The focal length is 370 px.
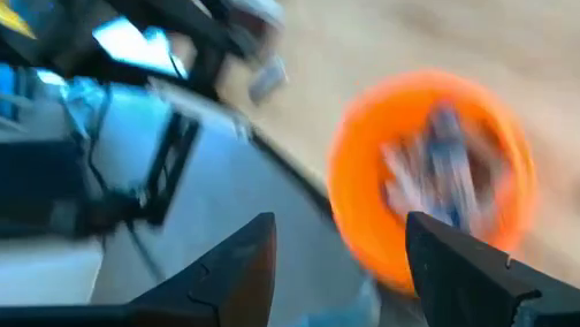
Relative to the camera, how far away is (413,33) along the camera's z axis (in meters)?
0.392

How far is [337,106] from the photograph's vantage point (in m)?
0.457

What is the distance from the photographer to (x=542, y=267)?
305 mm

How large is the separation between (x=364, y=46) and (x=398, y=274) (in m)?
0.273

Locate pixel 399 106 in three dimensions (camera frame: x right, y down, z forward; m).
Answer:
(0.092, -0.047, 0.306)

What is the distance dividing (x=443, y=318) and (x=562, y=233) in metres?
0.290

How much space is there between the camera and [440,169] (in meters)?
0.316

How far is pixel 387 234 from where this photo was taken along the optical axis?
1.064ft

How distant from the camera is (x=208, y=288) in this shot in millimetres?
64

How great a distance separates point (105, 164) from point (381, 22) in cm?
301.6

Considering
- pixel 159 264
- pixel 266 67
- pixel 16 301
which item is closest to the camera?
pixel 266 67

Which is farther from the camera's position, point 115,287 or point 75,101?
point 75,101

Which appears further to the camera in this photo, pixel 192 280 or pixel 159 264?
pixel 159 264

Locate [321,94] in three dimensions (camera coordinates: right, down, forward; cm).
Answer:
(4.1, -8.7, 47.4)

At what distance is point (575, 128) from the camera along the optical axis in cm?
29.3

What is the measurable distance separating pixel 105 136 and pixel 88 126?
316 mm

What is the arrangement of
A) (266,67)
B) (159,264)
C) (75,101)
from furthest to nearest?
(75,101) > (159,264) > (266,67)

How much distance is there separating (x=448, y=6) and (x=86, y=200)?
1.947ft

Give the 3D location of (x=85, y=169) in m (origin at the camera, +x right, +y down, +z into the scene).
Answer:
(-1.698, 0.053, 3.205)

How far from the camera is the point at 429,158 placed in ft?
1.056

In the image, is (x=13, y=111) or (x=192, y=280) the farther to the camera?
(x=13, y=111)

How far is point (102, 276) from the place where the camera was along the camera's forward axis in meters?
2.970

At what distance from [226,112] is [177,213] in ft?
5.945
